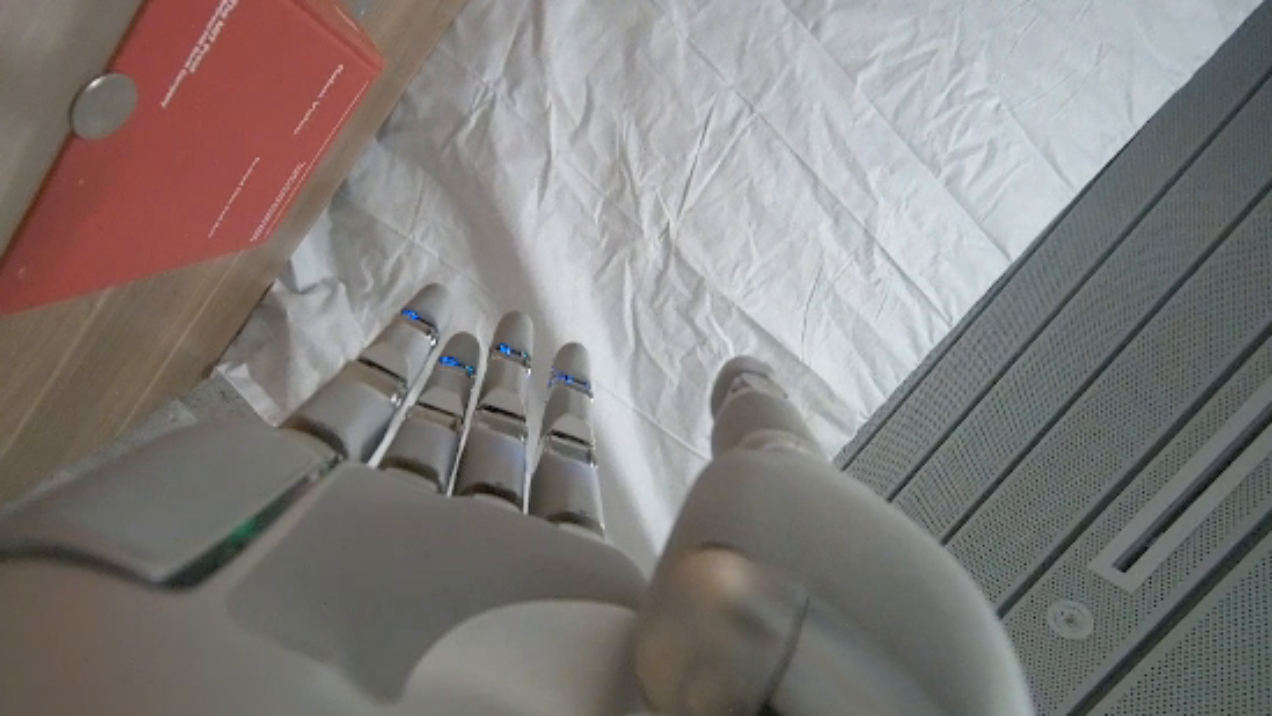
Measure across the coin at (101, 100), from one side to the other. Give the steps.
Physical size ≈ 2.0 cm
Opposite edges: (101, 75), (101, 137)
Size in pixels = 137 − 75 = 62 px
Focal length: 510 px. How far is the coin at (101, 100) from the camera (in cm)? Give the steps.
Depth = focal length × physical size / size in pixels = 510 × 2.0 / 62 = 16.5 cm
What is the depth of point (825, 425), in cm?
84.9
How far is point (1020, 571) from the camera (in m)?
1.183
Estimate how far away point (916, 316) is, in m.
0.813
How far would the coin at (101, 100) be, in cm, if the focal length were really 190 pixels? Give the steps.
Depth = focal length × physical size / size in pixels = 190 × 2.0 / 62 = 6.1 cm
